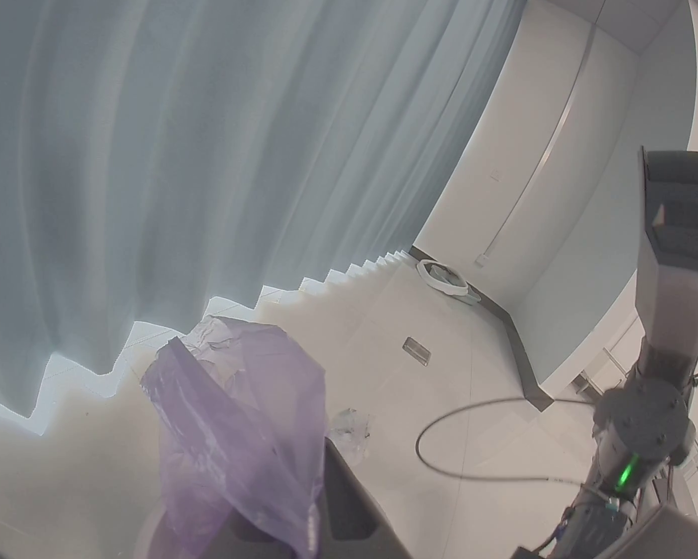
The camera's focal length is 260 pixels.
Relative to the camera, pixel x=428, y=110 sits at a depth of 0.913 meters.
Comparing pixel x=403, y=270 and pixel x=356, y=294, the smaller distance from the camera belongs to pixel x=356, y=294.
Looking at pixel x=506, y=189 and pixel x=356, y=447, the one further back is pixel x=506, y=189.
